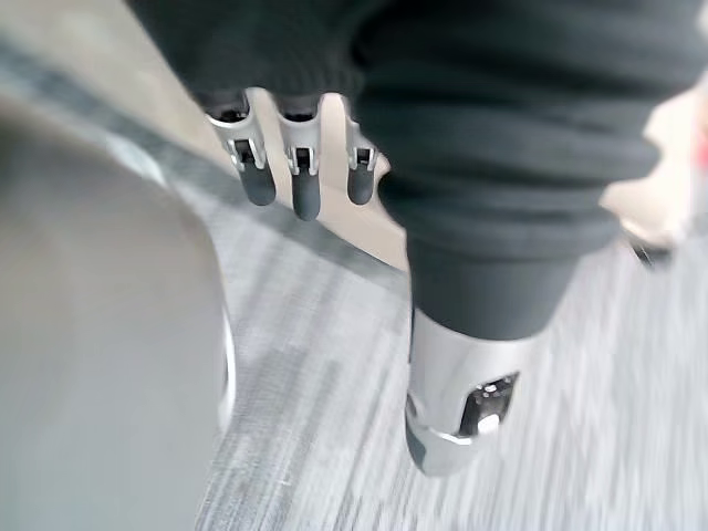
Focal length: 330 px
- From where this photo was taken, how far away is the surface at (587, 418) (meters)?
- Approximately 0.960 m.
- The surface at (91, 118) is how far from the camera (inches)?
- Depth: 18.6 in.
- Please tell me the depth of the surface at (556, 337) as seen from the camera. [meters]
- I'd say 0.927 m.
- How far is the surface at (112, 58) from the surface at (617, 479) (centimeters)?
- Looks like 149.0 cm.
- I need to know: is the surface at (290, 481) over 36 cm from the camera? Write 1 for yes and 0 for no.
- 1
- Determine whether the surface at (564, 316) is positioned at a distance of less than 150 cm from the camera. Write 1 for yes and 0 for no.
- 1
